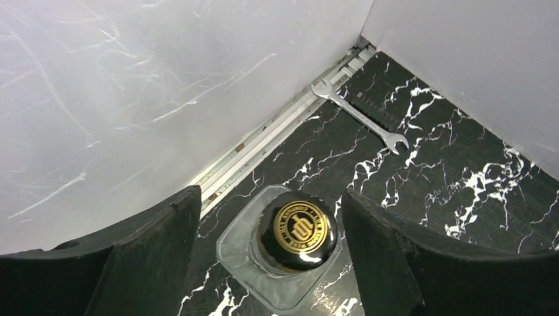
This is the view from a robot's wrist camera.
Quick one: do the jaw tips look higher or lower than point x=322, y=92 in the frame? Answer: Lower.
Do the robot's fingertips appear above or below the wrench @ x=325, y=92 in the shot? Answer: Below.
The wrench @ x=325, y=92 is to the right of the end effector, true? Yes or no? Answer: Yes.
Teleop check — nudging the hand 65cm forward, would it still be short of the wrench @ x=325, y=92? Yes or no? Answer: No.
